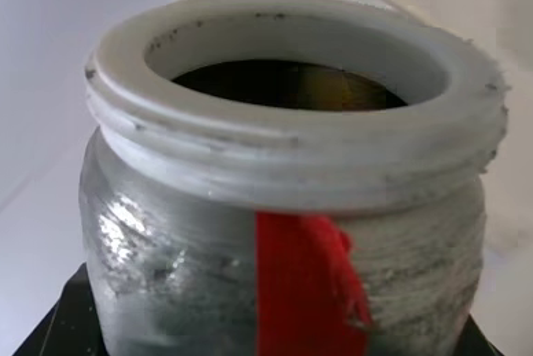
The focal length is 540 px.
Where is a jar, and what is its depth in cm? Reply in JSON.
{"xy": [187, 169], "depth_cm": 5.2}
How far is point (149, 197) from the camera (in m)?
0.055
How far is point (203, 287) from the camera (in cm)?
5.5
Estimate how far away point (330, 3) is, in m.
0.065
